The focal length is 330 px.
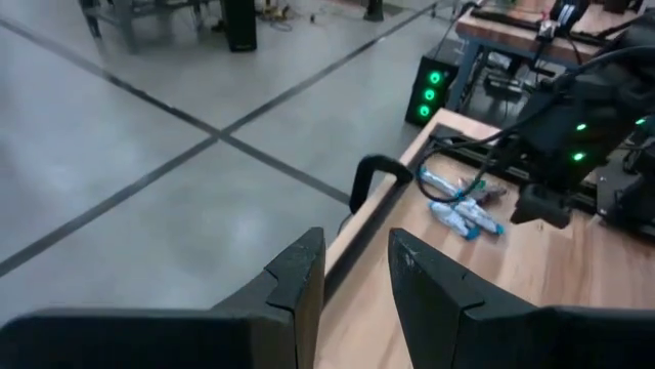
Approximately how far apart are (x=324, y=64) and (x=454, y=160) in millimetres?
2681

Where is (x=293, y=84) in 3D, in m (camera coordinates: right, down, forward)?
(-0.304, -0.857, 2.769)

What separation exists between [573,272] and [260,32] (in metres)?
3.70

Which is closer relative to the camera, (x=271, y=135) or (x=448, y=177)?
(x=448, y=177)

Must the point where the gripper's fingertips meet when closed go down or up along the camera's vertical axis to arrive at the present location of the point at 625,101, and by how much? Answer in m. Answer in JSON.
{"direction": "up", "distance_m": 0.102}

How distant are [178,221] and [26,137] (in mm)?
1243

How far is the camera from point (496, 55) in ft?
8.92

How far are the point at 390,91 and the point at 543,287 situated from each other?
253.2cm

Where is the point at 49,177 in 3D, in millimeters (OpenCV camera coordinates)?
(-1509, -51, 1765)

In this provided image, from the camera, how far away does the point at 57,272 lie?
1.37m

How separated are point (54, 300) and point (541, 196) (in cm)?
165.5

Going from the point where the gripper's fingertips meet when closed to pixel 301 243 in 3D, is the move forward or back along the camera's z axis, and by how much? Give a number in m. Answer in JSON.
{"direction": "back", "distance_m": 0.019}

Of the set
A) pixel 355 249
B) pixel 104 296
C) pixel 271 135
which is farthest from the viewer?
pixel 271 135

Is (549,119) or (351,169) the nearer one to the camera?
(549,119)

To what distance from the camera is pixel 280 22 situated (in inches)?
150.66

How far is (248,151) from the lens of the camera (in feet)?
6.80

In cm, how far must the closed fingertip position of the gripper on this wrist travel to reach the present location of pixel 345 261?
37.2

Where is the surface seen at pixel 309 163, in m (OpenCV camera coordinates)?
(-0.122, -0.145, 2.029)

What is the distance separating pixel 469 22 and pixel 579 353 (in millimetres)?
1711

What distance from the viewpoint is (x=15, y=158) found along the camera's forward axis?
1848 millimetres

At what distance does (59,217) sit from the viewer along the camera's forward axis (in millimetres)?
1579

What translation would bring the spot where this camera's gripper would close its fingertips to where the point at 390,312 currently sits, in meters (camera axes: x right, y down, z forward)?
(0.069, 0.142, 0.318)

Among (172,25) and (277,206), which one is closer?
(277,206)

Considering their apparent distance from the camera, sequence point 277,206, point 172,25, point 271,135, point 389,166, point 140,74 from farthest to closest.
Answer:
point 172,25
point 140,74
point 271,135
point 277,206
point 389,166

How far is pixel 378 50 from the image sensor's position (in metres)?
3.46

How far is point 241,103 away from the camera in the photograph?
2483 mm

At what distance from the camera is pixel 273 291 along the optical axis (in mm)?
64
